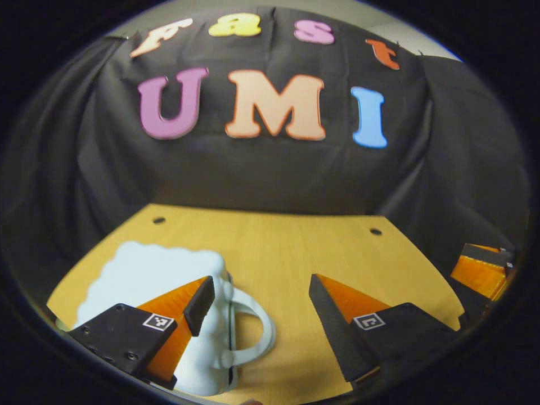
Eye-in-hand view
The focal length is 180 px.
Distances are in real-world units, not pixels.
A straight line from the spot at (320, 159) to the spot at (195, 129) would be 449 mm long.
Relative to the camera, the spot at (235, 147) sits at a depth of 563 mm.
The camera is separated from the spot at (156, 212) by 618 mm.
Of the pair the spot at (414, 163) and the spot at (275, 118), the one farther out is the spot at (414, 163).
